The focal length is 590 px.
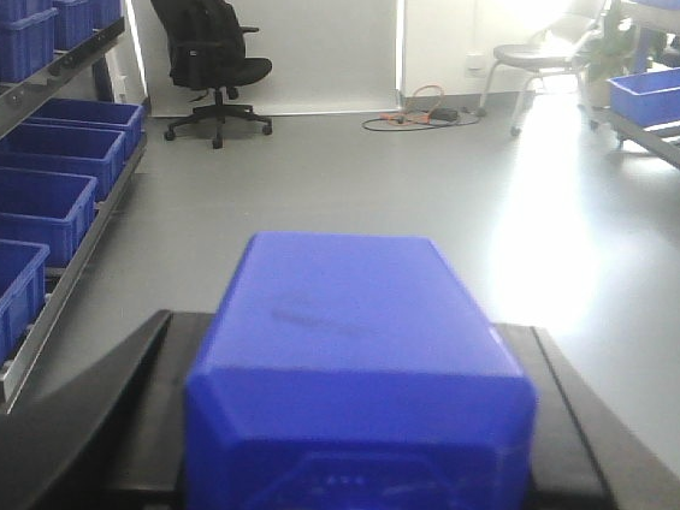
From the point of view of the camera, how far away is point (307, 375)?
7.2 cm

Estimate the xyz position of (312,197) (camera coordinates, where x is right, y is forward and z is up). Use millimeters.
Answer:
(-126, 2698, 261)

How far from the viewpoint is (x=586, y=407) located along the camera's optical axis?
0.286 feet

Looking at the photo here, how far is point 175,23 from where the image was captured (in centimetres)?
320.7

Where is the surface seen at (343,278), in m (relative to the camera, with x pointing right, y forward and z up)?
(0.001, 0.095, -0.004)

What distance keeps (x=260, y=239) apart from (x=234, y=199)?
2.647 metres

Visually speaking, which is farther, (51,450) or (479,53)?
(479,53)

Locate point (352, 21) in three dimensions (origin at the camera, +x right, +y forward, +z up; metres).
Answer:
(0.074, 3.636, 1.444)

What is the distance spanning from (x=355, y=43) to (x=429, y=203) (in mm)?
1575

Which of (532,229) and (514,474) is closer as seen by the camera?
(514,474)

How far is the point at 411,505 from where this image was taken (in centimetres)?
6.9

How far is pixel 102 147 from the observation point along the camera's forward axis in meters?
2.327

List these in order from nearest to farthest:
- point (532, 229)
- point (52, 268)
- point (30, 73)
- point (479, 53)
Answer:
point (30, 73) → point (52, 268) → point (532, 229) → point (479, 53)

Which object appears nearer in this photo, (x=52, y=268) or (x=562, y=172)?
(x=52, y=268)

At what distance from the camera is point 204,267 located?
2161 millimetres

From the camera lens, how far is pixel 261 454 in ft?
0.216

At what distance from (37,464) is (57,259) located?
1848mm

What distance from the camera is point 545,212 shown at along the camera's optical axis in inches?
98.53

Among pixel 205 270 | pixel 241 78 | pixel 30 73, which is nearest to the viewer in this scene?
pixel 30 73

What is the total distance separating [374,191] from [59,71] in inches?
55.93

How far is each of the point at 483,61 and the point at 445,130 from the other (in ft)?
2.002

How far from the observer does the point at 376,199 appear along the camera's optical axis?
8.759 feet
